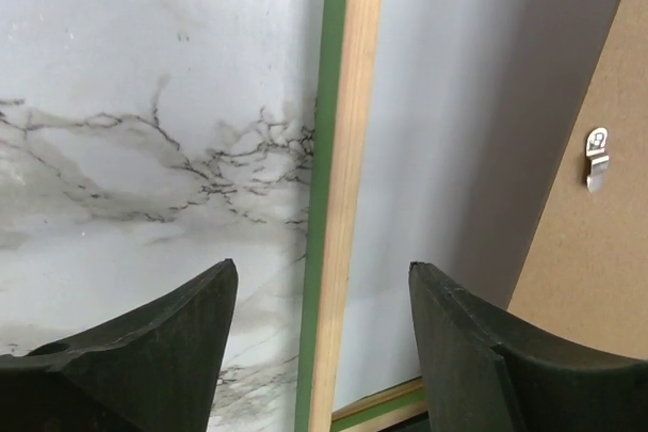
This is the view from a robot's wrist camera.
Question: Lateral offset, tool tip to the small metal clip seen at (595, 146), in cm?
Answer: 9.8 cm to the right.

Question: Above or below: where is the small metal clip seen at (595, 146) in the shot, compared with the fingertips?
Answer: Above.

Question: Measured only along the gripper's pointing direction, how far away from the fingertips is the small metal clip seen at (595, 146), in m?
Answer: 0.036 m.

